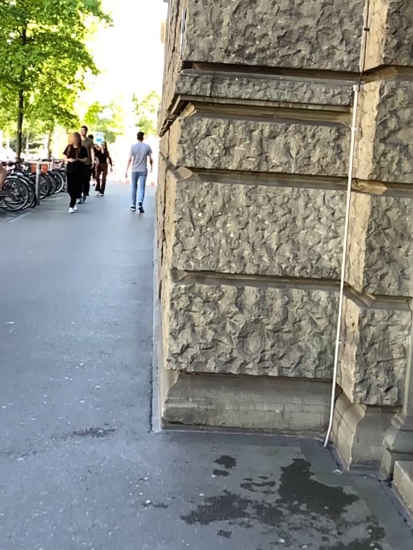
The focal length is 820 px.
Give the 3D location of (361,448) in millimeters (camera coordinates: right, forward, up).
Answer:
(724, 3913, -809)

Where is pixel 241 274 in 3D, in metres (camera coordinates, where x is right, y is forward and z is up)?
(0.17, 4.08, 0.01)

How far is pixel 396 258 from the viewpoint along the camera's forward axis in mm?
3694

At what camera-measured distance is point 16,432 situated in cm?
393

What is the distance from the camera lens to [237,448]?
12.9 feet

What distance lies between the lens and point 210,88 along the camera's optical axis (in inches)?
153

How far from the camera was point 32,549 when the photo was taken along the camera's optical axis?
2.88m

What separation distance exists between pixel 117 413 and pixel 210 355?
0.60 m

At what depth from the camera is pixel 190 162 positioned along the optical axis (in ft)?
12.9

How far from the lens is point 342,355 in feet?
13.1

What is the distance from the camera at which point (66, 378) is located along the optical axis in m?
4.82

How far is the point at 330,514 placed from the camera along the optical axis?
333 cm

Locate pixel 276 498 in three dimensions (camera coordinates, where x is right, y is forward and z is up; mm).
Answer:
(285, 3431, -913)
